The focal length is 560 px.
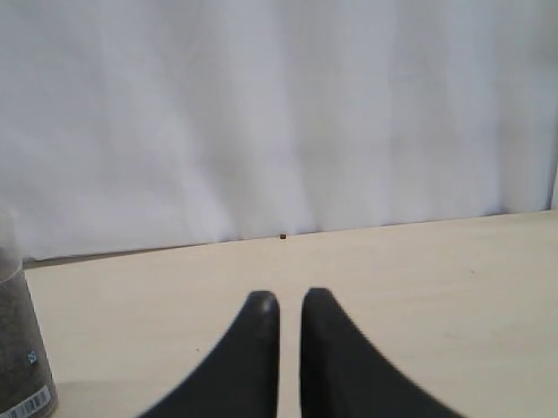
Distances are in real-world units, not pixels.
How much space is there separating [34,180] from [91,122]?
0.341 ft

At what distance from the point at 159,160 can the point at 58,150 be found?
0.119 metres

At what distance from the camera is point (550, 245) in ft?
2.117

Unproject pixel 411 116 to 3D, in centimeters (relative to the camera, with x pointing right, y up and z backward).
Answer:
(16.1, 11.4, -68.6)

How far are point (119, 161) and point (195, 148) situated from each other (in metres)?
0.094

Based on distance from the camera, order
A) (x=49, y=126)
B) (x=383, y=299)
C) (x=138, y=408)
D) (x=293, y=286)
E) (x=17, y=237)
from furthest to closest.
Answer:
(x=17, y=237) > (x=49, y=126) > (x=293, y=286) > (x=383, y=299) > (x=138, y=408)

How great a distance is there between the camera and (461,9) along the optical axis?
64.1 centimetres

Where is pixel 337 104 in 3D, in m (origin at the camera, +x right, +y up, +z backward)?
(0.070, 0.126, -0.673)

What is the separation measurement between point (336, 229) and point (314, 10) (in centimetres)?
27.6

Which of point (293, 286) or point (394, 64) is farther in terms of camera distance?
point (394, 64)

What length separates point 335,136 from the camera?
0.688 m

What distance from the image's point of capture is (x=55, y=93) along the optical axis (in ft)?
2.103

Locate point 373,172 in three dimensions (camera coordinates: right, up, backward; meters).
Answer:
(0.120, 0.046, -0.712)

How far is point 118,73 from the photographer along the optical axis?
63.8 cm

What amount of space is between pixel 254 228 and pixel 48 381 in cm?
34.1

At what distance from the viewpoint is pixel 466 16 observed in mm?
644

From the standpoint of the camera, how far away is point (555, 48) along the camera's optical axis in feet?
2.191

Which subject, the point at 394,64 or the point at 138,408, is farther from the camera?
the point at 394,64

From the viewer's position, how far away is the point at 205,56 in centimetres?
63.8

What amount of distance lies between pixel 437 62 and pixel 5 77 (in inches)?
19.56

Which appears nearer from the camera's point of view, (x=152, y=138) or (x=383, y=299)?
(x=383, y=299)

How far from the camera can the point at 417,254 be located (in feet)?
2.148

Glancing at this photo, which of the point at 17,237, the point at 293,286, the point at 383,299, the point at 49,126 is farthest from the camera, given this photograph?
the point at 17,237
